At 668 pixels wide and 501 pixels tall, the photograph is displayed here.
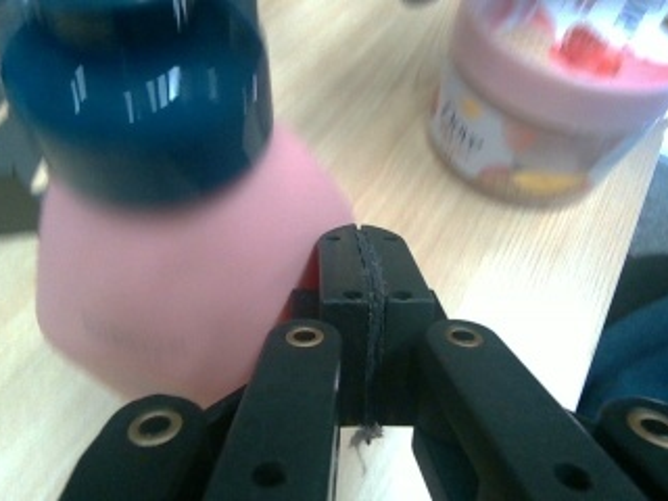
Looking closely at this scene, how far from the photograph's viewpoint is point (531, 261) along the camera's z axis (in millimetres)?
202

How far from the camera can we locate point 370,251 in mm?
102

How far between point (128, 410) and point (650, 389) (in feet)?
0.758

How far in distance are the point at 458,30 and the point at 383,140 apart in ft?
0.216

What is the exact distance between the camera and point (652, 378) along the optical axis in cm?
21.2

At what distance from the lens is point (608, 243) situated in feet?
0.692

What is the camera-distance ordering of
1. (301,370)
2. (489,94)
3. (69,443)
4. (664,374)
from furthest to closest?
1. (664,374)
2. (489,94)
3. (69,443)
4. (301,370)

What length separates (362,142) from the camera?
0.232 meters

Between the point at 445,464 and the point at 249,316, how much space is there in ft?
0.160

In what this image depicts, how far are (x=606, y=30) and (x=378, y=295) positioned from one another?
0.159m

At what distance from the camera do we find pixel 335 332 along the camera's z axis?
75 mm

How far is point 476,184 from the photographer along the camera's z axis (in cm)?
21.5

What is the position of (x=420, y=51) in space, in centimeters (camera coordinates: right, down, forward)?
(5.2, -12.0, 27.4)

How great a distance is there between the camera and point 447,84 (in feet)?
0.653

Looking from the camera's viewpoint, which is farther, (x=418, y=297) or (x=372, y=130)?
(x=372, y=130)

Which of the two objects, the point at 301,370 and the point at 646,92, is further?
the point at 646,92

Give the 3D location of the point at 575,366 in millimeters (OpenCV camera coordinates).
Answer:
(93, 45, 179)

